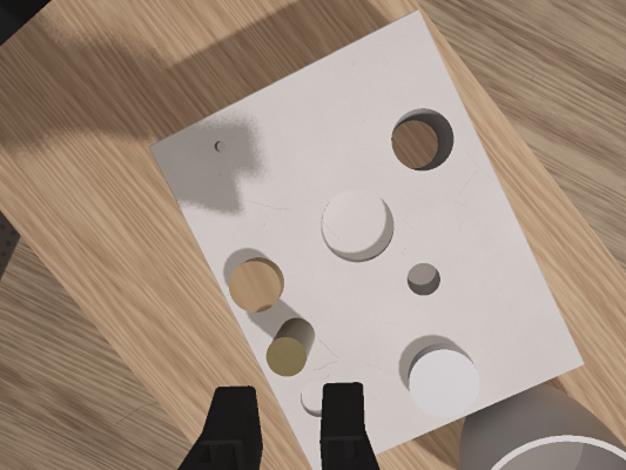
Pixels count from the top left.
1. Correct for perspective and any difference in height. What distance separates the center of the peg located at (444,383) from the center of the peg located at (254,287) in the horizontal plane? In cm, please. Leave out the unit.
8.0
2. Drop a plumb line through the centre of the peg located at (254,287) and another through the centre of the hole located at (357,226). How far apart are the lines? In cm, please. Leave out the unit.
4.5
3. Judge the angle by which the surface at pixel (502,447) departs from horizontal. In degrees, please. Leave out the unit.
90
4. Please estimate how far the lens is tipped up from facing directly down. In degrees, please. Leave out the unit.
11
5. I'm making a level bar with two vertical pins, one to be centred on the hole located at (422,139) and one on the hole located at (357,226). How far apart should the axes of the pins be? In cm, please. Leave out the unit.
4.1
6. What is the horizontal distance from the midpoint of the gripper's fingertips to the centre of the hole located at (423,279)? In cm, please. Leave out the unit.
3.6
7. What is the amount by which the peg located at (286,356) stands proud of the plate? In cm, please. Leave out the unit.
2.3
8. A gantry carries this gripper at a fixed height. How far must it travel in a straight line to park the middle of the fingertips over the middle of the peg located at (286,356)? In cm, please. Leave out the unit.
1.9
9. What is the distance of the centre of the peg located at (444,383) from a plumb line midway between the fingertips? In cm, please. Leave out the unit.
5.1
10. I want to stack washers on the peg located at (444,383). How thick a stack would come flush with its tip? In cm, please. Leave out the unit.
0.7
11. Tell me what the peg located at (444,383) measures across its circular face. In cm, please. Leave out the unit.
2.7
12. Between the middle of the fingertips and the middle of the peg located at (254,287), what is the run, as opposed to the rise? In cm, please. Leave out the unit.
3.0
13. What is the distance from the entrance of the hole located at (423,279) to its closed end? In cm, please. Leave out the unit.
1.8
